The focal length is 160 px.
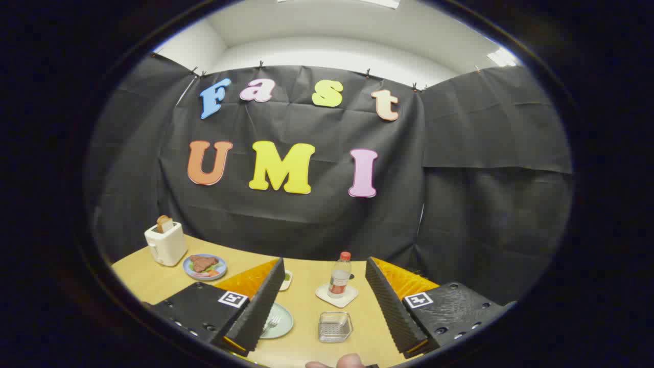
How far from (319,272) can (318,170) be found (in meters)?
0.566

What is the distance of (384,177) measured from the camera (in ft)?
2.955

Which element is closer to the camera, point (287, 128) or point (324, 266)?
point (324, 266)

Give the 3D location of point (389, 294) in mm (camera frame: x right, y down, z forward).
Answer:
(37, 78, 78)

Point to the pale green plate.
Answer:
(284, 323)

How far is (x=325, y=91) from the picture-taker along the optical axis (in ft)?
2.698

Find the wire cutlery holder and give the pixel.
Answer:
[335, 327]

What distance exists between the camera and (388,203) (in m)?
0.899

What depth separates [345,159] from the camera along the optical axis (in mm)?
860

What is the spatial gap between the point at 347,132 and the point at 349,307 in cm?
92.4

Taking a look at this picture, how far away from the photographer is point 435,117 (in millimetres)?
817

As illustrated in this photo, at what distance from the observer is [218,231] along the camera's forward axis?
0.741m

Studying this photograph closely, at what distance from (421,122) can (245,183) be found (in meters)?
1.158

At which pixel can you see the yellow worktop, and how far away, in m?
[306,286], 0.505 m

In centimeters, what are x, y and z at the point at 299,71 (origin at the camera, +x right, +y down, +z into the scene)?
(-20.6, -84.4, 77.3)

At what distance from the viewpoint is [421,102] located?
897 mm

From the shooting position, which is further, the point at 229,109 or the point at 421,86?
the point at 421,86

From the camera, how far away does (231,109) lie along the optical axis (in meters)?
0.709

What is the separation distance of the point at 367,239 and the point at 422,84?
139.8cm
